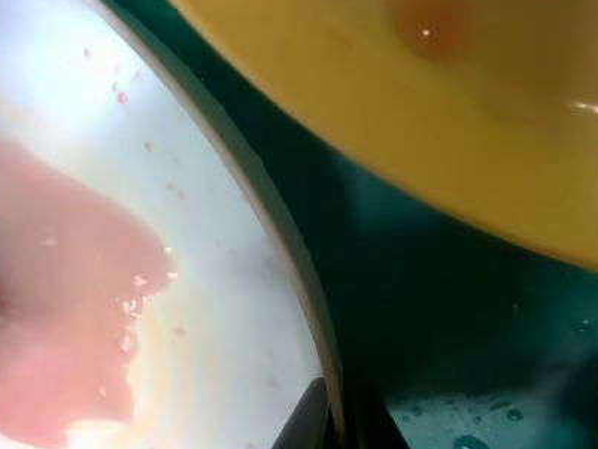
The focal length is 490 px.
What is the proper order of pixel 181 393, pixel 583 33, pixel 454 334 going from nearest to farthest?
pixel 583 33
pixel 454 334
pixel 181 393

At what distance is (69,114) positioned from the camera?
0.338ft

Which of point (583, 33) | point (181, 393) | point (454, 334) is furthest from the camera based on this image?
point (181, 393)

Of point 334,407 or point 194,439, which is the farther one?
point 194,439

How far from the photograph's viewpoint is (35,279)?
125 millimetres

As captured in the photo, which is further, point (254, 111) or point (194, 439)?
point (194, 439)

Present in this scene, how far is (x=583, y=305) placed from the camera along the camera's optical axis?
0.078 meters

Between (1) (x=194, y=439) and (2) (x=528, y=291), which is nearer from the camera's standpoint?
(2) (x=528, y=291)

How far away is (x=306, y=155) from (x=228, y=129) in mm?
15

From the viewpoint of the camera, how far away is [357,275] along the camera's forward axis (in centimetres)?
9.4

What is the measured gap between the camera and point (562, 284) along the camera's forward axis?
0.078 meters

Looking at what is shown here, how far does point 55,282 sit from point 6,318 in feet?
0.078

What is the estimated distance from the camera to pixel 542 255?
78mm

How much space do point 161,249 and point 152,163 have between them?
19mm

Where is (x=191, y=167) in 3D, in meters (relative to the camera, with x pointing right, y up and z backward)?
(-0.020, 0.011, -0.096)

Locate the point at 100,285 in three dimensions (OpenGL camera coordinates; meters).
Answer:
(-0.046, -0.014, -0.117)

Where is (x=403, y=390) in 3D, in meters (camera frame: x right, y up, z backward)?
(0.022, -0.034, -0.098)

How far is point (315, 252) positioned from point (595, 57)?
57mm

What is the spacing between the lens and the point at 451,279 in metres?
0.086

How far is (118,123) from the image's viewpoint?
9.9cm

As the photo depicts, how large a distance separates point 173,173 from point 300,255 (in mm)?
30

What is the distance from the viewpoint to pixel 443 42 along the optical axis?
73 mm

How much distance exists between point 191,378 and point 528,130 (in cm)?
9.0
